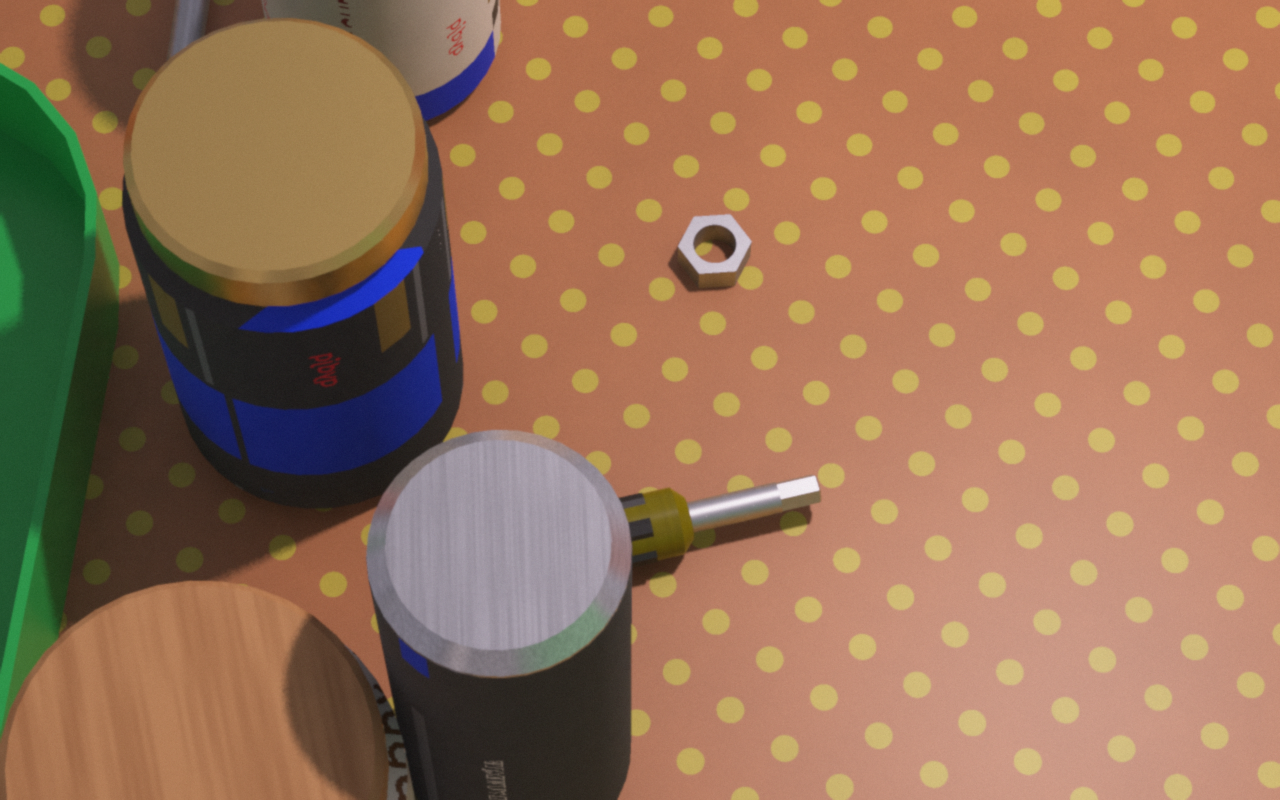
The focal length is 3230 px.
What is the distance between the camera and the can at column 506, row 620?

0.635 m

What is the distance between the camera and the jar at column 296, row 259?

0.678 m

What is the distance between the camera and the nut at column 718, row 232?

0.816 m

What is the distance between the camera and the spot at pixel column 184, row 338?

0.714 m

